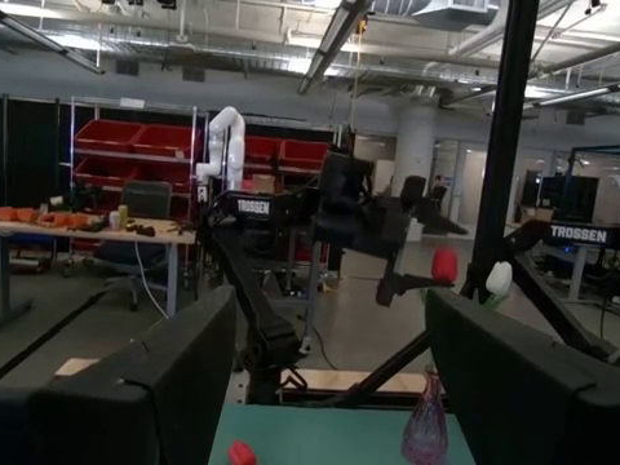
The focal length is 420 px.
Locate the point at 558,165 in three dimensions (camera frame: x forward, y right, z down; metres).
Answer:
(5.443, 3.200, -0.857)

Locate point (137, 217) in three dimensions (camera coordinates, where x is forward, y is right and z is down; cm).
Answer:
(350.3, -146.5, -12.7)

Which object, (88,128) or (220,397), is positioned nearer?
(220,397)

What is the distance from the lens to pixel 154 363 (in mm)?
65

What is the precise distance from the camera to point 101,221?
112.32 inches

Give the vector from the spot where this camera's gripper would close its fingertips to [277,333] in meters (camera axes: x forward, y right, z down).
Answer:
(0.604, -0.064, 0.153)

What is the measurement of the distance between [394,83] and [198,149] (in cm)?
287.2

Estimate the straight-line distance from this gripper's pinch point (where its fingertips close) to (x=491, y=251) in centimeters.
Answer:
65.4

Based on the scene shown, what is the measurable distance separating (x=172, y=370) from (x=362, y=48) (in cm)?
524.3

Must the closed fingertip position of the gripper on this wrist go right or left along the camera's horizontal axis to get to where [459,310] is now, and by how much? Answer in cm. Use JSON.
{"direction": "right", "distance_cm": 2.5}

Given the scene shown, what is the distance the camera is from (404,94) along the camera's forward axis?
5554mm

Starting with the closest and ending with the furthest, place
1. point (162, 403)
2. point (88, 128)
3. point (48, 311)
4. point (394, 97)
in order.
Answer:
point (162, 403) < point (48, 311) < point (88, 128) < point (394, 97)

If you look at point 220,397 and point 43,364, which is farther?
point 43,364

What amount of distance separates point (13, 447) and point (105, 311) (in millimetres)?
3755

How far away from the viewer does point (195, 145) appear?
3.96 m

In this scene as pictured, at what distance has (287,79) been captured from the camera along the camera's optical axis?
18.040 feet

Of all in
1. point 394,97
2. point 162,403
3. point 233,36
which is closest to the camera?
point 162,403

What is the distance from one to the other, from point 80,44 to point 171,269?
357.3 centimetres

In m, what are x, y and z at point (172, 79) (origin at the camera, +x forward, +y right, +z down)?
(5.368, -1.786, -1.985)

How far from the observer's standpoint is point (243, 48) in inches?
195.64

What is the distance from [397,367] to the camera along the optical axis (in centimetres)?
73.9

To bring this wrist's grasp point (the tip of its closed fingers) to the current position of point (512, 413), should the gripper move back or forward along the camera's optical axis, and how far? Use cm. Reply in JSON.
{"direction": "back", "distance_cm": 3.7}

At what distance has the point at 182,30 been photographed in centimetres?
469.3

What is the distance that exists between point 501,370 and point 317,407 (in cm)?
72.1

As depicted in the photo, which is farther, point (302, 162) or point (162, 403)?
point (302, 162)

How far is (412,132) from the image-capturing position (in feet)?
18.28

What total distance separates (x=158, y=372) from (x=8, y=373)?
9.751 ft
